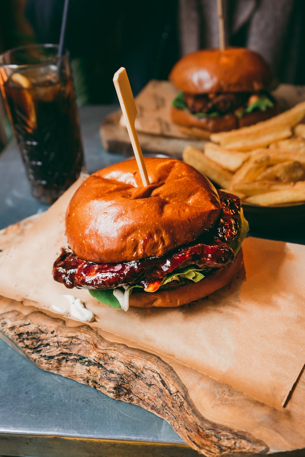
how wide would u say the burger at (151, 236) is
Report lengths in cm.
roughly 11.6 centimeters
What's the physical length of the glazed burger patty at (154, 265), in cm?
roughly 11.3 centimeters
At what distance from the camera does the glazed burger patty at (154, 265) appear, in cm?
roughly 37.9 centimeters
